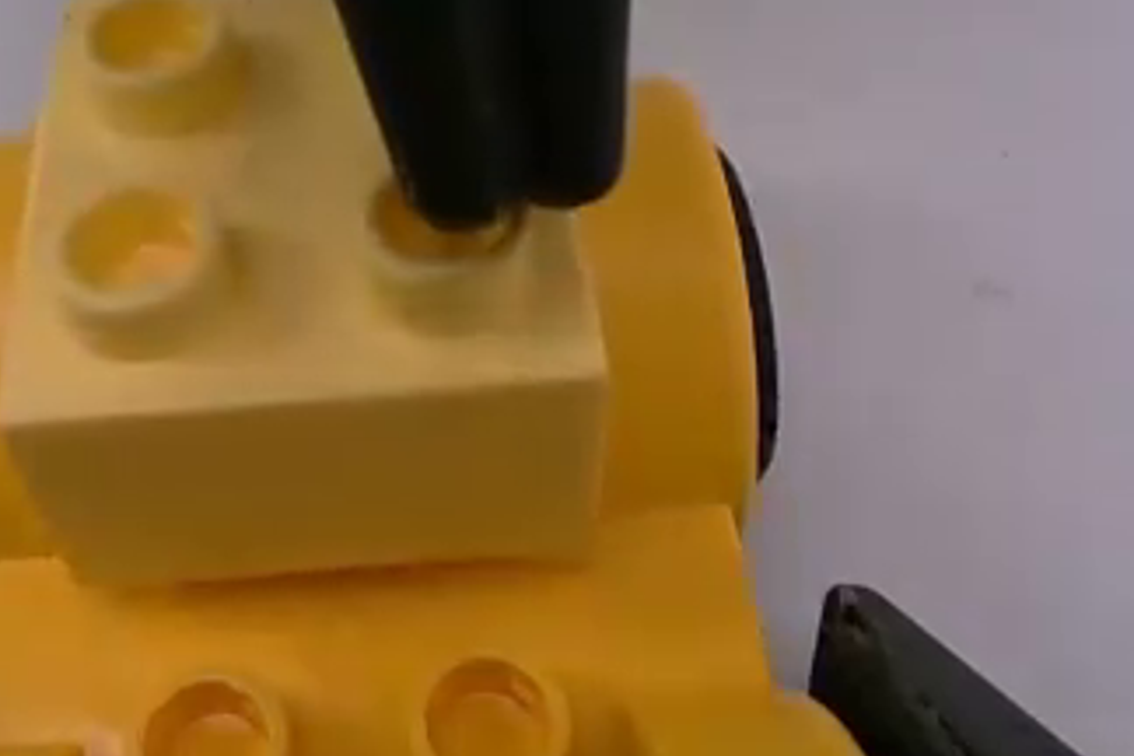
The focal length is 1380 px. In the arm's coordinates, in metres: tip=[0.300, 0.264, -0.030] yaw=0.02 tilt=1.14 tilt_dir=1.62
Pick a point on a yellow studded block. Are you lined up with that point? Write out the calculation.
Yellow studded block: pixel (267, 376)
Going straight down, the gripper lands at: (378, 677)
Gap right in the picture ≈ -0.004 m
Gap up in the picture ≈ 0.005 m
Picture right, in the arm's axes = (cos(yaw), sin(yaw)) = (cos(0.02), sin(0.02)) = (1.000, 0.020)
Picture up, in the arm's axes = (-sin(yaw), cos(yaw)) = (-0.020, 1.000)
Move = gap right · picture right + gap up · picture up = -0.004 · (1.000, 0.020) + 0.005 · (-0.020, 1.000) = (-0.004, 0.005) m
Goal = tip + move = (0.300, 0.264) + (-0.004, 0.005) = (0.296, 0.269) m
Length of the move = √((-0.004)² + 0.005²) = 0.006 m
Lined up (within 0.02 m)? 0.006 < 0.02, so yes
